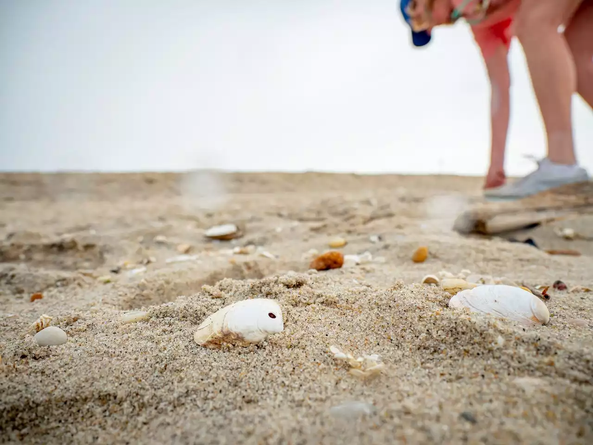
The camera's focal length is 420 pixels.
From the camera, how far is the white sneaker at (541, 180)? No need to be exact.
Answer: Maybe 102 centimetres.
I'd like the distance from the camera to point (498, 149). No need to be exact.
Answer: It's about 121 centimetres away.
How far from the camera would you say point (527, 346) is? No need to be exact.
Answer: 42 centimetres, roughly.
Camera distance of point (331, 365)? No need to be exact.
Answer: Looks like 44 centimetres.
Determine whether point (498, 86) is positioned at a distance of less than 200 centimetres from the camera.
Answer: yes
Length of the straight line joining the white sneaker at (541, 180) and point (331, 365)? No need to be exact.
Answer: I'd say 85 centimetres.
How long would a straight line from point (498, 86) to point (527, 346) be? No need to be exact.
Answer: Best guess: 100 centimetres.
